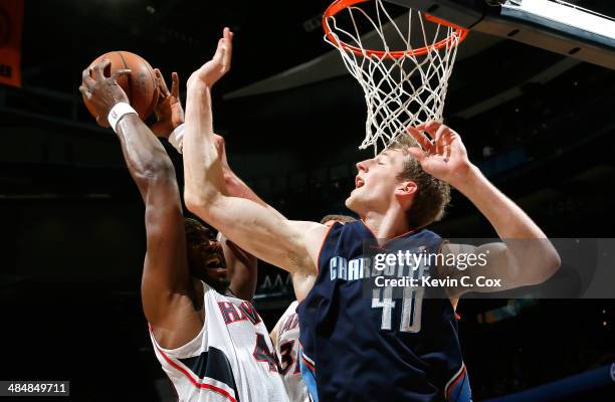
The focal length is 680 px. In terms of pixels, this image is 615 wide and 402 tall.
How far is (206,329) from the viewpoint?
2.67 meters

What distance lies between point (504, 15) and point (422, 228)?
2.73 feet

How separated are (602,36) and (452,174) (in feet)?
3.88

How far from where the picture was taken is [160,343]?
8.57ft

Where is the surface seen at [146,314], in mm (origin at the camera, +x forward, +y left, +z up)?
(2641, 630, -442)

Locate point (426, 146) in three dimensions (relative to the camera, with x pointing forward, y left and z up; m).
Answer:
(2.00, -0.35, 0.16)

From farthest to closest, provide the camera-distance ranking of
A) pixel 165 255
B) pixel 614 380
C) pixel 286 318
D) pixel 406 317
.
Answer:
pixel 614 380 → pixel 286 318 → pixel 165 255 → pixel 406 317

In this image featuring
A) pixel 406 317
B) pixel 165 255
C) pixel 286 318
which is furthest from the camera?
pixel 286 318

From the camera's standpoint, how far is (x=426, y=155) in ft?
6.42

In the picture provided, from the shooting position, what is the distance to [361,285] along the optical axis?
1.99 m

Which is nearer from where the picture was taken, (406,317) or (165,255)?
(406,317)

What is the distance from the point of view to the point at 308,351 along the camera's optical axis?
2010 mm

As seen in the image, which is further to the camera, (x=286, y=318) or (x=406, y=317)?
(x=286, y=318)

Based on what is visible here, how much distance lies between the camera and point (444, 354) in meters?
1.94

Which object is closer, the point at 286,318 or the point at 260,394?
the point at 260,394

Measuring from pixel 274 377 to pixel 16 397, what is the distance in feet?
20.5

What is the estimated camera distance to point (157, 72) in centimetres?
305

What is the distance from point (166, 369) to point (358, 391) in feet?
3.57

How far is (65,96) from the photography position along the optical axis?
874 cm

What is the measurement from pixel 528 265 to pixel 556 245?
7.17 metres

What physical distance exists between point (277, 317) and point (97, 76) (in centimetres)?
671

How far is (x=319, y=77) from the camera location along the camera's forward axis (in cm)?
1221

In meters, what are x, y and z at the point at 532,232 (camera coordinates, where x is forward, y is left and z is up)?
(1.78, -0.59, -0.08)
